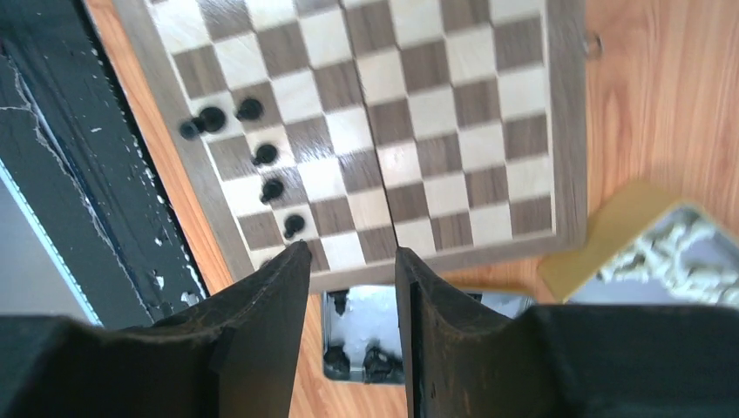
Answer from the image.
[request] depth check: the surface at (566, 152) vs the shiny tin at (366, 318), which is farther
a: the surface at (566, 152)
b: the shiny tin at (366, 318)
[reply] b
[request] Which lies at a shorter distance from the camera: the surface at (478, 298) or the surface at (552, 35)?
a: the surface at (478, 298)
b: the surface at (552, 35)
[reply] b
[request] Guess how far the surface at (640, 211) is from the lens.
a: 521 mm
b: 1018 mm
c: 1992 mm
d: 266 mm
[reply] d
